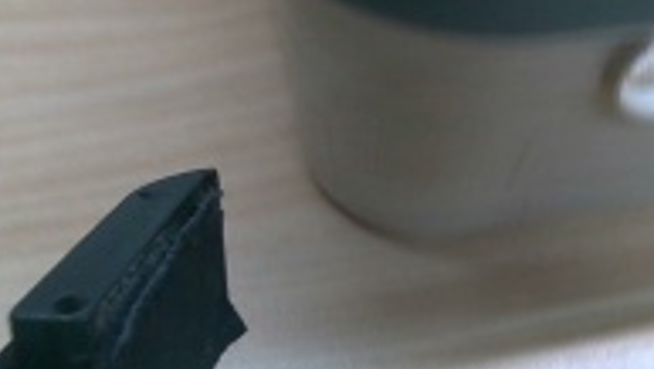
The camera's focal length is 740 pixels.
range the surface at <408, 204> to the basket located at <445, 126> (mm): 31
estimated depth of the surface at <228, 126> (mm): 185
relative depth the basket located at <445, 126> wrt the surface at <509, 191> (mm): -23
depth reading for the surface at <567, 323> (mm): 157
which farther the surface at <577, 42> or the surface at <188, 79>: surface at <188, 79>
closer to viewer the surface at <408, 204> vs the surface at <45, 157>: surface at <408, 204>
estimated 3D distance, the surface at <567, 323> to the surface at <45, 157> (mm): 126
